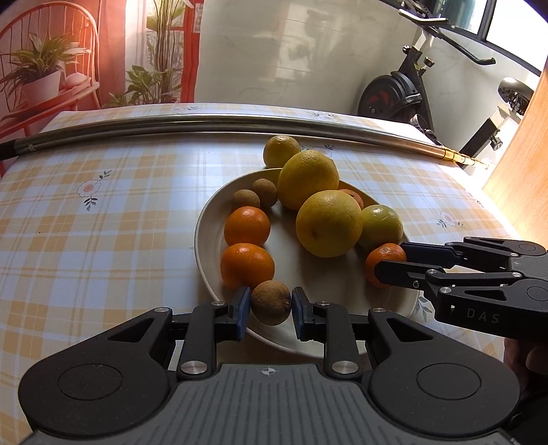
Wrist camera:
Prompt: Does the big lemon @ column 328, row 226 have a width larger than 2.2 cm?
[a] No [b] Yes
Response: b

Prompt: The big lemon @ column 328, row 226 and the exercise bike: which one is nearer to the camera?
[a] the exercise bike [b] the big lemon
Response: b

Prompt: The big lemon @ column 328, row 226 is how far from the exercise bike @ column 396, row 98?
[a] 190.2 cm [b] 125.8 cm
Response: b

